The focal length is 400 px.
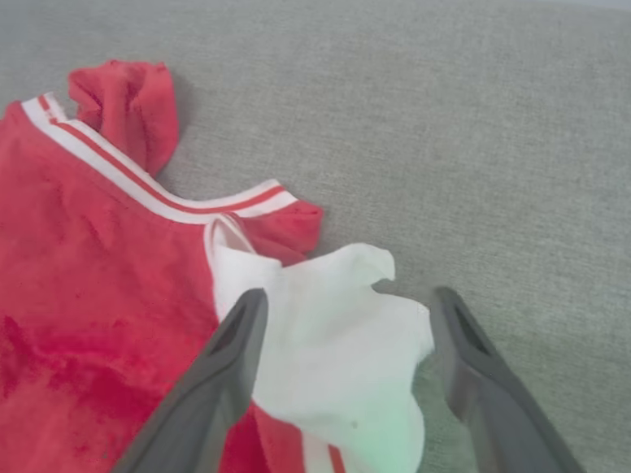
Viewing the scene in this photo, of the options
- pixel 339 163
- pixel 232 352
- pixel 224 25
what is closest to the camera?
pixel 232 352

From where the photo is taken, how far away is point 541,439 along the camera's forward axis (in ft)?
0.208

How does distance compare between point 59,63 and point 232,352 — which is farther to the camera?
point 59,63

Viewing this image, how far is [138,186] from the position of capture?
19.4 centimetres

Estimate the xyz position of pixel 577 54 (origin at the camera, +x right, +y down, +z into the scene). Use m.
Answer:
(0.153, -0.106, 0.221)

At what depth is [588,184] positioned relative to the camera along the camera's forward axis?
18.4 centimetres

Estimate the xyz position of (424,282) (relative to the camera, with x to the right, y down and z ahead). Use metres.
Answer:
(0.049, 0.021, 0.178)

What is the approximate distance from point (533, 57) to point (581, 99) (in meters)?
0.039

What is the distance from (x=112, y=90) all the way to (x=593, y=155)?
0.248 m

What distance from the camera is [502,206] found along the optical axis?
0.610 ft

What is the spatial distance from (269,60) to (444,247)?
158 mm

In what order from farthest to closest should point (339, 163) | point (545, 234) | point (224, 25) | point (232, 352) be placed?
point (224, 25) > point (339, 163) > point (545, 234) > point (232, 352)

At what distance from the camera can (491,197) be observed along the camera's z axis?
0.189 m

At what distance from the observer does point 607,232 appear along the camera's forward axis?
0.174 meters

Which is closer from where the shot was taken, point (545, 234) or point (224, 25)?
point (545, 234)

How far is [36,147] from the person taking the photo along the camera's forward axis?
18.9cm

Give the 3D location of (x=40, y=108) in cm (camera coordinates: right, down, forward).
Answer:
(-13.7, -6.4, 20.4)

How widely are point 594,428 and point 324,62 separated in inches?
8.93

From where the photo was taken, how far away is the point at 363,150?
0.210 m

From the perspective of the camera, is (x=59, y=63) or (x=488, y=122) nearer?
(x=488, y=122)

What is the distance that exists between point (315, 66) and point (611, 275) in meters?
0.191

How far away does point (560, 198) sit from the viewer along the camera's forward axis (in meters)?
0.183

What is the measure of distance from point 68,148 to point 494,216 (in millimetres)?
200
